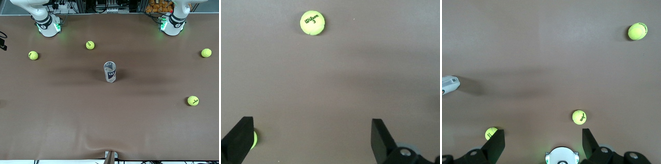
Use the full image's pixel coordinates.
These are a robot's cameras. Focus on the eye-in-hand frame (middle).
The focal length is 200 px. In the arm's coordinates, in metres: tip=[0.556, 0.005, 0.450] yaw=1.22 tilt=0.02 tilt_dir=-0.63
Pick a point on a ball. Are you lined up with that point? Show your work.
Ball: pixel (312, 24)
Spot straight below the gripper: (323, 58)
Offset right in the picture ≈ -0.026 m
Offset up in the picture ≈ 0.102 m
Picture right, in the arm's axes = (cos(yaw), sin(yaw)) = (cos(1.22), sin(1.22)) = (0.344, 0.939)
Picture up, in the arm's axes = (-sin(yaw), cos(yaw)) = (-0.939, 0.344)
Move = offset right × picture right + offset up × picture up = -0.026 × (0.344, 0.939) + 0.102 × (-0.939, 0.344) = (-0.105, 0.011) m
Target = tip + move = (0.556, 0.005) + (-0.105, 0.011) = (0.451, 0.016) m
Length of the move = √((-0.105)² + 0.011²) = 0.106 m
Lined up (within 0.02 m)? 0.106 ≥ 0.02, so no
